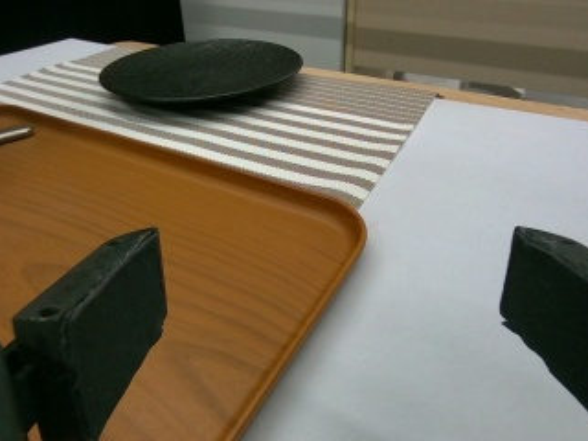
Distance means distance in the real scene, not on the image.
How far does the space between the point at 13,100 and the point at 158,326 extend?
1.440ft

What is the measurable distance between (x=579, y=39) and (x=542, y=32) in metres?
0.099

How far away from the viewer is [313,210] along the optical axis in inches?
9.30

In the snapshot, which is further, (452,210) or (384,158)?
(384,158)

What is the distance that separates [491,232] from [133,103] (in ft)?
1.125

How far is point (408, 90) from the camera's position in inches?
16.17

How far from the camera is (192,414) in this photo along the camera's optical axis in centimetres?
14.3

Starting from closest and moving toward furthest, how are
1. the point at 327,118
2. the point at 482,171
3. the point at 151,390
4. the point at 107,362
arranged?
the point at 107,362 → the point at 151,390 → the point at 482,171 → the point at 327,118

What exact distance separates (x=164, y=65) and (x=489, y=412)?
45.3 cm

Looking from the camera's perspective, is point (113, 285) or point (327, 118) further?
point (327, 118)

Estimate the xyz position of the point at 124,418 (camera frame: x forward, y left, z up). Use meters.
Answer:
(0.143, 0.061, -0.071)

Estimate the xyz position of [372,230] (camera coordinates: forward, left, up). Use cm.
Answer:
(22.9, -4.5, -0.6)

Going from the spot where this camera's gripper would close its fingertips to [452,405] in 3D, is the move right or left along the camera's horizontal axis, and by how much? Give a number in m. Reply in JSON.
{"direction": "right", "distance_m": 0.048}

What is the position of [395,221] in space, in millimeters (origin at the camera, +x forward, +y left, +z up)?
(234, -60, -1)

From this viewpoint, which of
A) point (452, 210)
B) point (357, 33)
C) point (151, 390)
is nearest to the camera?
point (151, 390)

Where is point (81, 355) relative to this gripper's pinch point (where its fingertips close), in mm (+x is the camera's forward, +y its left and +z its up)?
(-50, 43, -15)

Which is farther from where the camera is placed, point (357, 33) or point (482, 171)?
point (357, 33)

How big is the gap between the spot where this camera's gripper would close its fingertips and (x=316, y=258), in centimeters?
9.6

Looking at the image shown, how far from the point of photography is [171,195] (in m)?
0.257

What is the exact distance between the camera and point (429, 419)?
141mm

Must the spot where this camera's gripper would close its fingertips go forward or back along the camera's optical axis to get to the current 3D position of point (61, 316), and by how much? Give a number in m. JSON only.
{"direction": "back", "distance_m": 0.053}

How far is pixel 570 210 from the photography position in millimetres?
239

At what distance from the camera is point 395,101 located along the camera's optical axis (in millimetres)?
386

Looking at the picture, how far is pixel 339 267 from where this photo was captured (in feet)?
0.661

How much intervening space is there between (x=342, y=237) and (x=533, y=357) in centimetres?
10.3

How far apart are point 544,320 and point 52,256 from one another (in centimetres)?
22.3

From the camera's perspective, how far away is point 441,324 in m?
0.175
